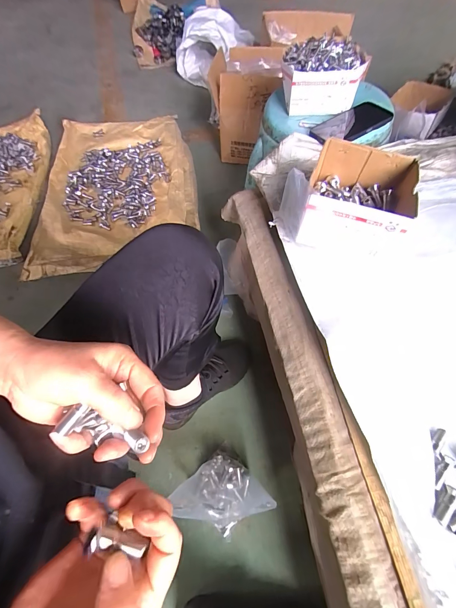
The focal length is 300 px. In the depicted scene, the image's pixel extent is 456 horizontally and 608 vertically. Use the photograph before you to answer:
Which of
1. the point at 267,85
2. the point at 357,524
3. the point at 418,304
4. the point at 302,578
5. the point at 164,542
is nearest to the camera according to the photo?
the point at 164,542

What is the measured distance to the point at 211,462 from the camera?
55.3cm

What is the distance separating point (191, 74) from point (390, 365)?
1.63 meters

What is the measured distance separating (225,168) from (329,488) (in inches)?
42.18

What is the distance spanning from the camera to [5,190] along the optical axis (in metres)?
1.10

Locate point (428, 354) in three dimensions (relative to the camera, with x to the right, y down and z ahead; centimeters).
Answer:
(24.5, 6.1, 36.0)

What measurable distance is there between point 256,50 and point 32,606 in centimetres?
124.4

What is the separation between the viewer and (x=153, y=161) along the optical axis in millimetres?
1131

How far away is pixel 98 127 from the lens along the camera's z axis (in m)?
1.25

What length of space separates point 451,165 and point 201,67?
1269 millimetres

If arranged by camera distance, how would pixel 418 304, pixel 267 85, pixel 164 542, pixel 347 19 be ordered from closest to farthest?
1. pixel 164 542
2. pixel 418 304
3. pixel 267 85
4. pixel 347 19

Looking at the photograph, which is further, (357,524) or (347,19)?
(347,19)

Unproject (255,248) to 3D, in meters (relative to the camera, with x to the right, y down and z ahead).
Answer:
(0.046, -0.092, 0.485)

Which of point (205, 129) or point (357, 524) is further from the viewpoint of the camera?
point (205, 129)

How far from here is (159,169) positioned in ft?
3.63

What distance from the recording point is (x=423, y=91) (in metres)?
0.84

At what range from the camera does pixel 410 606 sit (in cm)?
26.4

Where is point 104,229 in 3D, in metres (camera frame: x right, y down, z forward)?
(-0.400, -0.241, 0.956)

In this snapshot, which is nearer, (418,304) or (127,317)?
(127,317)

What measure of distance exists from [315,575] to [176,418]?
352 millimetres

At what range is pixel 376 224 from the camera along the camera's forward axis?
0.36m

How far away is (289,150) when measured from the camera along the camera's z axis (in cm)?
55.0

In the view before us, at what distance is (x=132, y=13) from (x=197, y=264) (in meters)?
2.56
